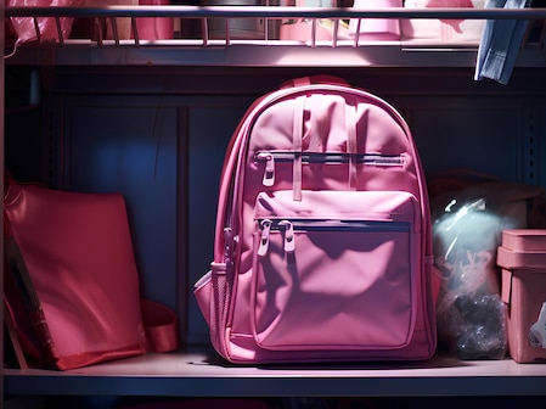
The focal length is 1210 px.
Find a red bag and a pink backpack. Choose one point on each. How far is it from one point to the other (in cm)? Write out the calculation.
Red bag: at (74, 278), depth ≈ 180.2 cm
Pink backpack: at (321, 234), depth ≈ 170.5 cm
Difference in the image plane ≈ 37.3 cm
Depth difference = 180.2 − 170.5 = 9.7 cm
Distance = √(difference in the image plane² + depth difference²) = √(37.3² + 9.7²) = 38.5 cm
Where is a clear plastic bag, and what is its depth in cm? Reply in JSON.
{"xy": [471, 281], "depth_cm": 184.1}
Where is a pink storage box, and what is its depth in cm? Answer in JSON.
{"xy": [539, 293], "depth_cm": 176.0}
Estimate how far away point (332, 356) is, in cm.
172.0
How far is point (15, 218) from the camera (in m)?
1.769
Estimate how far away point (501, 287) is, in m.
1.848
